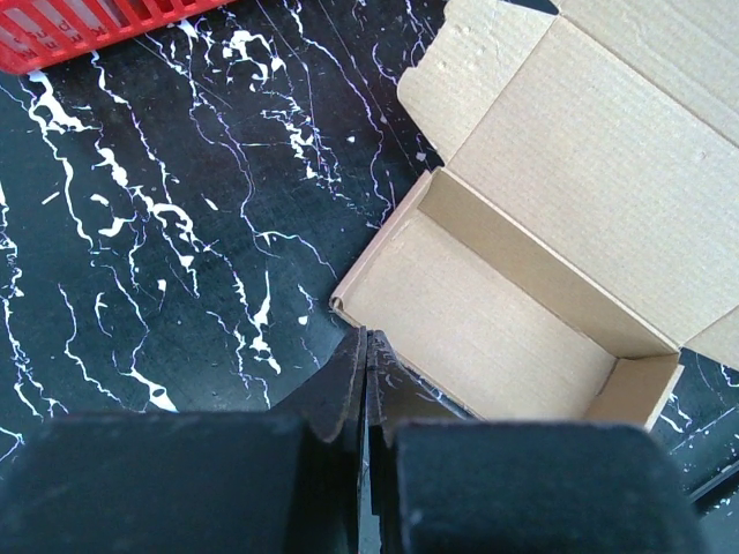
- the box at <543, 276> less than 30 centimetres from the end effector fingertips
- yep
